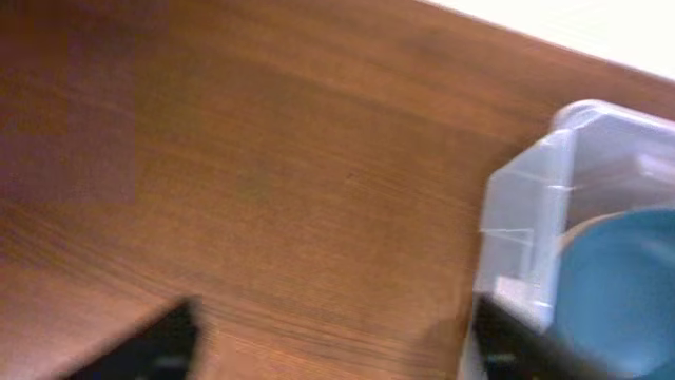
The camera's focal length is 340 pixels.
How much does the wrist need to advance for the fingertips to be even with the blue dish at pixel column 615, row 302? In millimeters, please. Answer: 181mm.
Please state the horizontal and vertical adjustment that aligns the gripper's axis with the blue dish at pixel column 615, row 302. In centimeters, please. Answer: 27.2cm to the right, 17.3cm down.
